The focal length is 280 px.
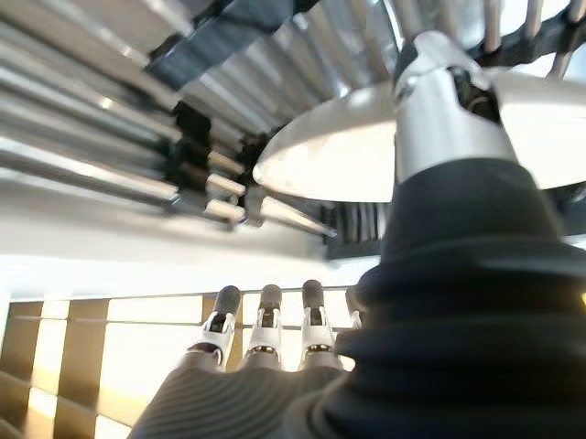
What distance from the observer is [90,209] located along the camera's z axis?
0.126m

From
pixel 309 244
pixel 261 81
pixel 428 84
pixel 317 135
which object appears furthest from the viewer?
pixel 309 244

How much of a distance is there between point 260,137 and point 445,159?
15.9 centimetres

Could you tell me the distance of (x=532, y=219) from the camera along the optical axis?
0.049 m

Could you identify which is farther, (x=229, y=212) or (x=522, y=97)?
(x=229, y=212)

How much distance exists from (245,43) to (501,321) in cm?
13.7

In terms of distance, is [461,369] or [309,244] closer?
[461,369]

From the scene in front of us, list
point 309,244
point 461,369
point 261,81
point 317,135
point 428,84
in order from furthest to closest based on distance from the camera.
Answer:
point 309,244 → point 261,81 → point 317,135 → point 428,84 → point 461,369

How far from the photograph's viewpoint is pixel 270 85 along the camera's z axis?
0.156 meters

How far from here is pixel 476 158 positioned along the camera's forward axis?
0.060 m

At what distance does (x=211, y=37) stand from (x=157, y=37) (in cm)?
2.8

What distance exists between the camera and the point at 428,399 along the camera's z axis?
0.137ft

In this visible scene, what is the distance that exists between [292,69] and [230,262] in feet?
0.402

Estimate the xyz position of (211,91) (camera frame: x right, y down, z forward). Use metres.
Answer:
(-0.043, -0.076, 0.160)

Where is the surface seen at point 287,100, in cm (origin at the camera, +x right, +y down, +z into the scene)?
(0.0, -7.4, 16.9)

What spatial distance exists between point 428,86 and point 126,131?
0.132 metres

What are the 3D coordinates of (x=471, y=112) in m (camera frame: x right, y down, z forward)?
(0.045, -0.027, 0.069)

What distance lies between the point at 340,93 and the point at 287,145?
63 millimetres

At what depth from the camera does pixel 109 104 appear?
0.399 ft

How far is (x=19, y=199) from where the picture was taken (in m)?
0.107

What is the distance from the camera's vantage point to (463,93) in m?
0.072

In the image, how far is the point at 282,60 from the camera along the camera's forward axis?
139 millimetres

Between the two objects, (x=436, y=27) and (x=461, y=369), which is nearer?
(x=461, y=369)
